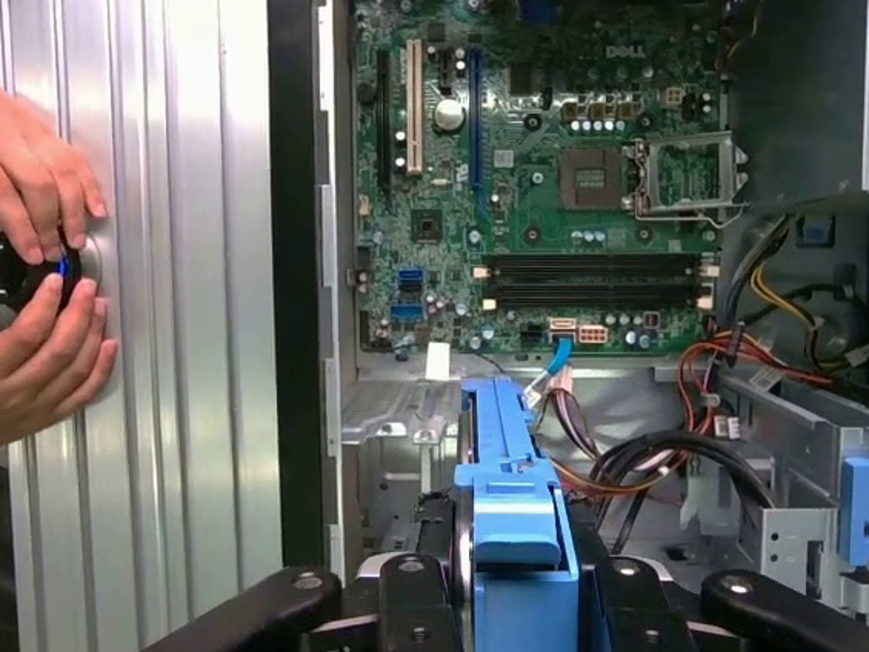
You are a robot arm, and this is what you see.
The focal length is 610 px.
Would you mind estimating how wide the motherboard located at x=548, y=177 is? I need it in centimetres.
Answer:
About 24.8 cm, judging by the image.
